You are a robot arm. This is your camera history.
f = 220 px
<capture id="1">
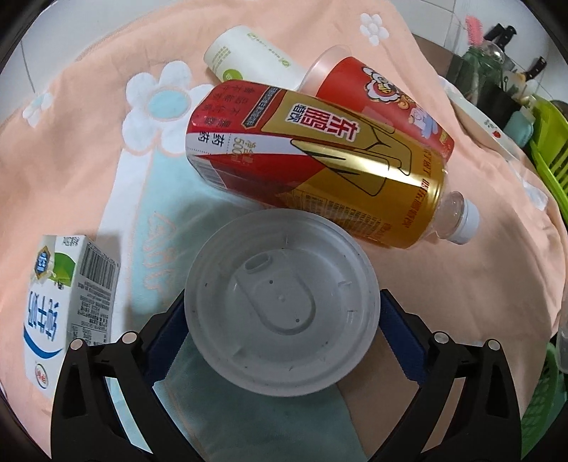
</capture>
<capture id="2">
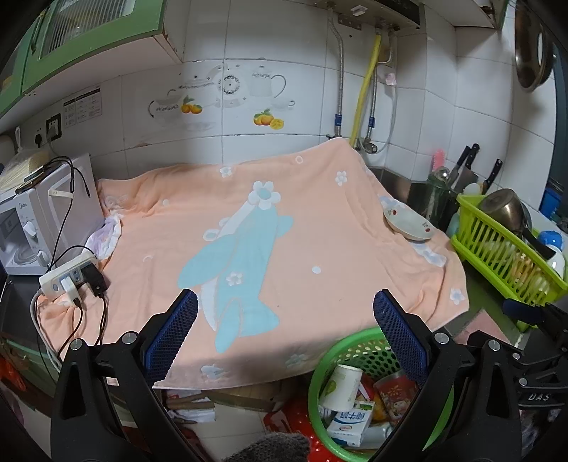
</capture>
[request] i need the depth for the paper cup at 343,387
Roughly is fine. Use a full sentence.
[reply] In this image, the depth of the paper cup at 343,387 is roughly 30 cm.
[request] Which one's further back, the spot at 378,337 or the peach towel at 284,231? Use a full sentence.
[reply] Ranking the spot at 378,337 and the peach towel at 284,231 by depth, the farther comes out as the peach towel at 284,231.
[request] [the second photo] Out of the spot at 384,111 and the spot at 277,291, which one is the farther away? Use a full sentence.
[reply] Of the pair the spot at 384,111 and the spot at 277,291, the one farther out is the spot at 384,111.
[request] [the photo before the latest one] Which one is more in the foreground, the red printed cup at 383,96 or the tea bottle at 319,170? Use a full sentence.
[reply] Measured from the camera, the closer of the red printed cup at 383,96 and the tea bottle at 319,170 is the tea bottle.
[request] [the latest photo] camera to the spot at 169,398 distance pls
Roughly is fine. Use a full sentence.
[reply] The estimated depth of the spot at 169,398 from the camera is 64 cm.
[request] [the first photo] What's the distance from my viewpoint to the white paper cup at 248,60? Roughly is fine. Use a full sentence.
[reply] Measured from the camera, the white paper cup at 248,60 is 13 cm away.
